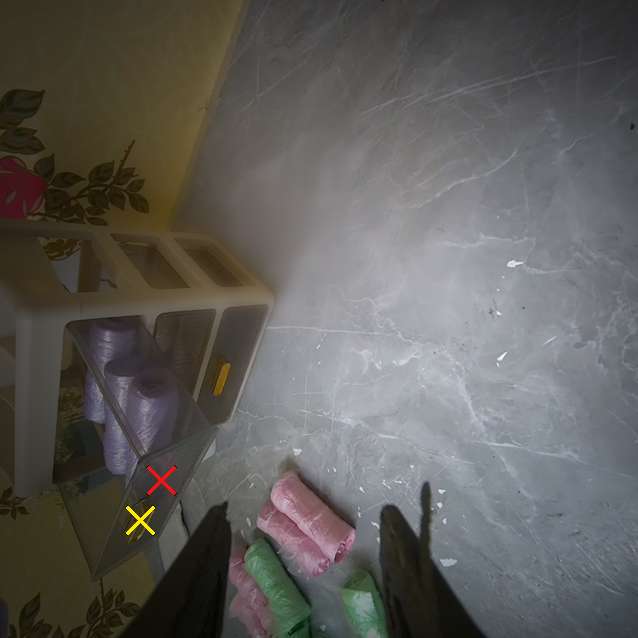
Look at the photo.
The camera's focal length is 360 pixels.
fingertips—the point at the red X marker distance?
8.5 inches
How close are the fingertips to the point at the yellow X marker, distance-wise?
9.7 inches
